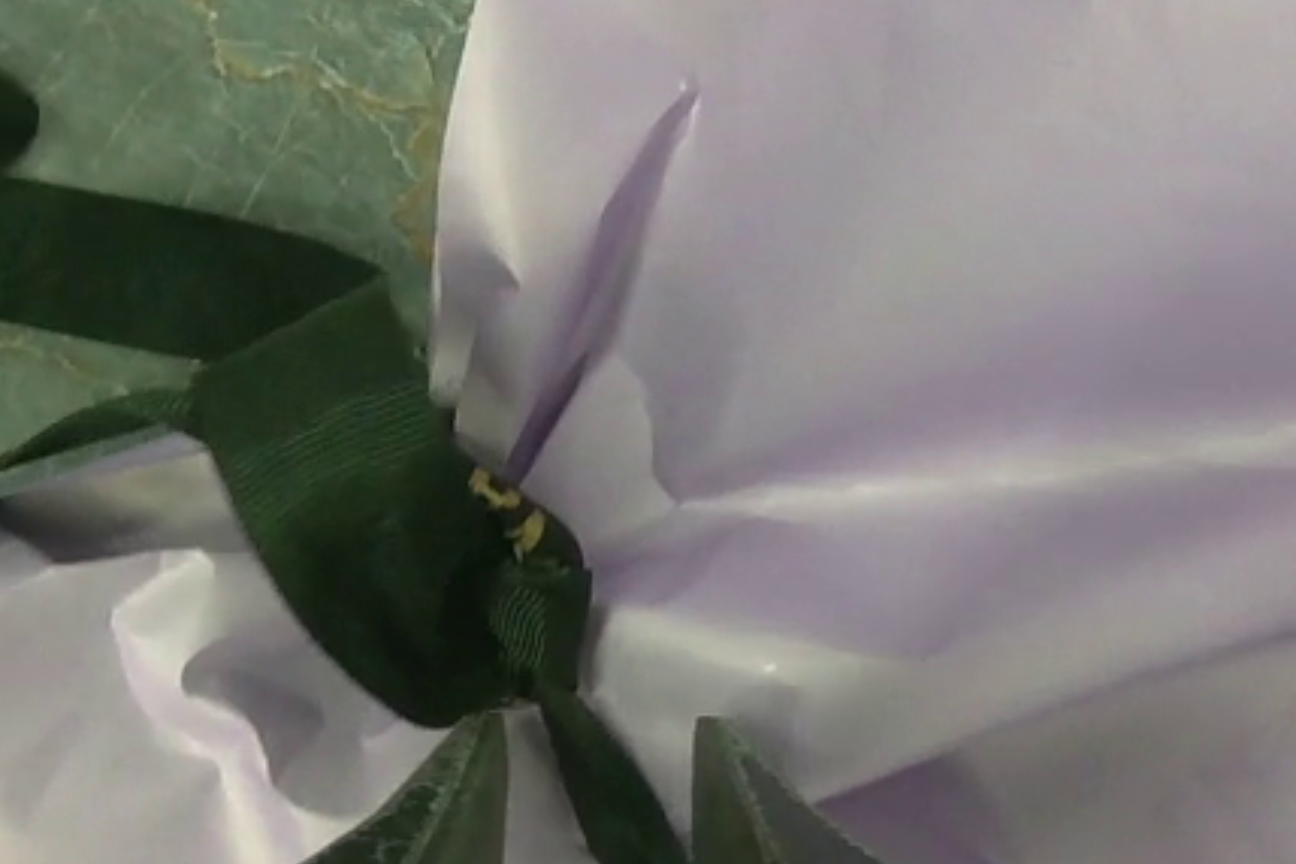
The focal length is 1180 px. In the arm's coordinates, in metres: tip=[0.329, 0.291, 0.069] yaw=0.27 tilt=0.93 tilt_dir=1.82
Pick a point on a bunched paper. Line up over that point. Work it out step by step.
Bunched paper: pixel (1010, 318)
Going straight down, the gripper lands at: (597, 754)
Gap right in the image ≈ 0.050 m
Gap up in the image ≈ 0.053 m
Image right, in the arm's axes = (cos(yaw), sin(yaw)) = (cos(0.27), sin(0.27)) = (0.964, 0.267)
Image up, in the arm's axes = (-sin(yaw), cos(yaw)) = (-0.267, 0.964)
Move = gap right × image right + gap up × image up = 0.050 × (0.964, 0.267) + 0.053 × (-0.267, 0.964) = (0.034, 0.064) m
Target = tip + move = (0.329, 0.291) + (0.034, 0.064) = (0.363, 0.355) m
Distance to move = √(0.034² + 0.064²) = 0.072 m
Lined up before the move (within 0.02 m)? 0.072 ≥ 0.02, so no
